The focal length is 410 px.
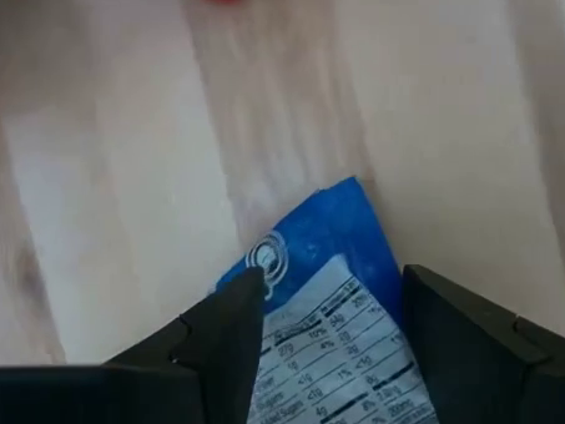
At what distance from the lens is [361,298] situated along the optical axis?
108 mm

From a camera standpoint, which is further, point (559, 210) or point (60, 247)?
point (60, 247)

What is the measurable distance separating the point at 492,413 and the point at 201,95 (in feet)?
0.389

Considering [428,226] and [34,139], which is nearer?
[428,226]

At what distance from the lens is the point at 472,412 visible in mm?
71

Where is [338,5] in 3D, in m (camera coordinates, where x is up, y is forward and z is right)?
(0.061, 0.119, 0.017)

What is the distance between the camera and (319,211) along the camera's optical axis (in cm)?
11.3

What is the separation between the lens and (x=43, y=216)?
0.530 feet

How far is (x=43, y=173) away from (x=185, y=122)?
6.5 cm

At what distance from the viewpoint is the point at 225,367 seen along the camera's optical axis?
68mm

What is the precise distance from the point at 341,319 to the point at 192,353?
5.7 centimetres

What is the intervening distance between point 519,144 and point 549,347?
66 millimetres

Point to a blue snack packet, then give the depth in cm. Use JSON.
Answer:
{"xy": [331, 322], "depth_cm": 11.1}

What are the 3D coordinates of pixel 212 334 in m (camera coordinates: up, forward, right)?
(-0.020, 0.067, -0.012)

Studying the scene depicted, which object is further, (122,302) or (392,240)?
(122,302)

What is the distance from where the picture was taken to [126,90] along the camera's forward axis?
14.4 centimetres

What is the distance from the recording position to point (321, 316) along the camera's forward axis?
0.111 metres

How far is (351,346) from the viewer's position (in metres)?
0.110
